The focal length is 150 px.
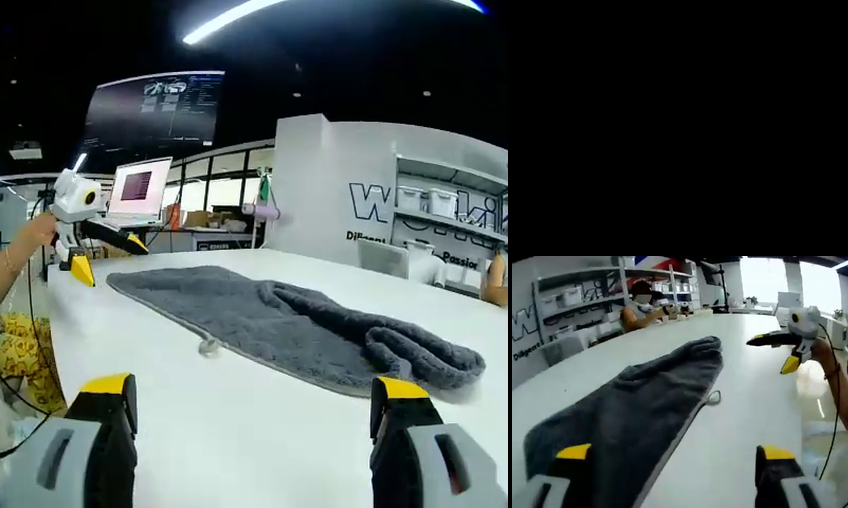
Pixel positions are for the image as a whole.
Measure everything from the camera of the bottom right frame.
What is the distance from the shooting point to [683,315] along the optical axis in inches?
55.96

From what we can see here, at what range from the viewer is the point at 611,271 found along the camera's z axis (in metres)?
1.983

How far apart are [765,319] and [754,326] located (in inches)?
16.53

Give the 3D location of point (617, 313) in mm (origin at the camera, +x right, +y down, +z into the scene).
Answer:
(-1084, -1185, 2308)

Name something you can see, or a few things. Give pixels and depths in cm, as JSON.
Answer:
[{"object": "smooth white worktop", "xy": [744, 420], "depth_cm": 22.1}]

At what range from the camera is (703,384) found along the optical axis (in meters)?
0.318

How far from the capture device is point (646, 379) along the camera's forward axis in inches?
14.19

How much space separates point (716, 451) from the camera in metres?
0.183

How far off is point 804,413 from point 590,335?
1.875 meters

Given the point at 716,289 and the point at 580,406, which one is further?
the point at 716,289

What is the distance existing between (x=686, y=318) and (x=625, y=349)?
1010 mm

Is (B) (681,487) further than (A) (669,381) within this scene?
No

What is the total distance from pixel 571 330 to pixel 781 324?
5.669 meters

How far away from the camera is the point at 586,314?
2.242 m

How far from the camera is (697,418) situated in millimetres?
245

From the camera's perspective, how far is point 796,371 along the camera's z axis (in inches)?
12.62

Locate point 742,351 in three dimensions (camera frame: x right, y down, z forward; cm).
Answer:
(21.4, -10.2, 48.3)

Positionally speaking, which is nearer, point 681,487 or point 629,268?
point 681,487
